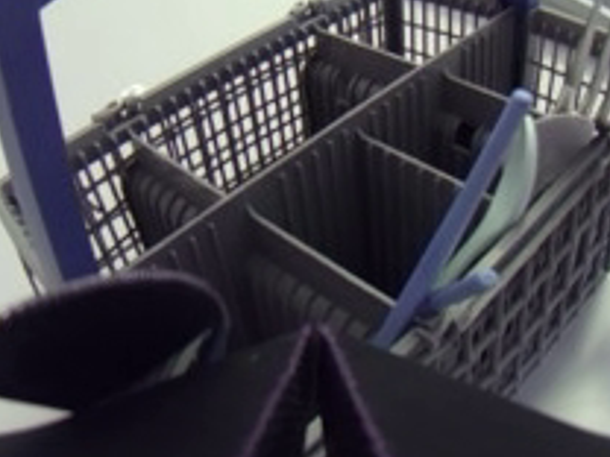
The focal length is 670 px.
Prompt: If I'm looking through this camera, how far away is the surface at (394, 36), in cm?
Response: Approximately 32.4 cm.

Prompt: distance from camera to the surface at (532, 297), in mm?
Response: 194 mm or so.

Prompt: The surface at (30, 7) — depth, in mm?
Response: It's roughly 119 mm from the lens.

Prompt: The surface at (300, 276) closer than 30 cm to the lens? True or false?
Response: True.

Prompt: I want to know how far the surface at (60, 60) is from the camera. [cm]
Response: Approximately 54.1 cm.

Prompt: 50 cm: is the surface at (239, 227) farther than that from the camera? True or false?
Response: False.

